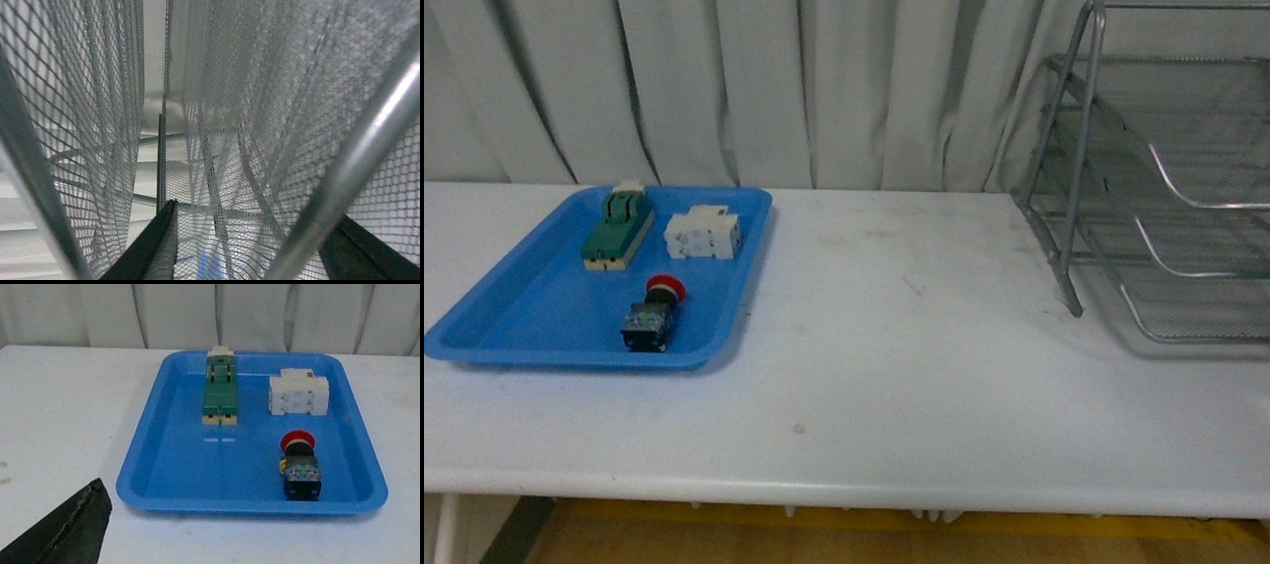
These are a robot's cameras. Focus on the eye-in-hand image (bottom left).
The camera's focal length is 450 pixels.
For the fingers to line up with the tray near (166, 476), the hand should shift 93 mm to the left.
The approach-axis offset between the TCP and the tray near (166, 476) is 305 mm.
